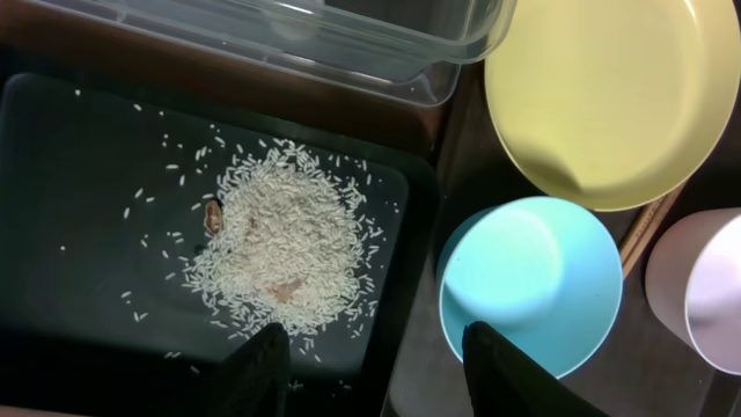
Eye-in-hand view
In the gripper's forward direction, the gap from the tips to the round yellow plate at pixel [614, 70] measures 8.3 inches.
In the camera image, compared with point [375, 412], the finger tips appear higher.
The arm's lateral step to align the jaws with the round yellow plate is 6.7 inches to the right.
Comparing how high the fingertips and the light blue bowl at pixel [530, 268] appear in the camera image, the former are lower.
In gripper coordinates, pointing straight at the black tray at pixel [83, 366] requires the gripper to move down.
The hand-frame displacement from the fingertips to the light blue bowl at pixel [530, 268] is 4.5 inches to the right, 3.4 inches down and 6.1 inches forward.
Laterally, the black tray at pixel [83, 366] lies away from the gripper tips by 7.4 inches to the left.
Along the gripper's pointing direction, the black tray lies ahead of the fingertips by 4.0 inches.
